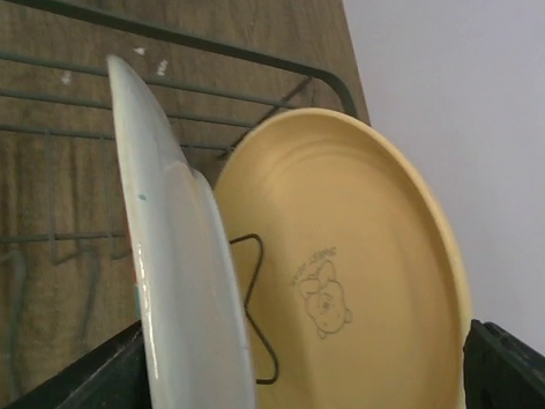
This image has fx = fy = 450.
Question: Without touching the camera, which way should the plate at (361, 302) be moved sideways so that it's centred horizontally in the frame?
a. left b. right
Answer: a. left

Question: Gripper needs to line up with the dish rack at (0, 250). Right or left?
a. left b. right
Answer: a. left

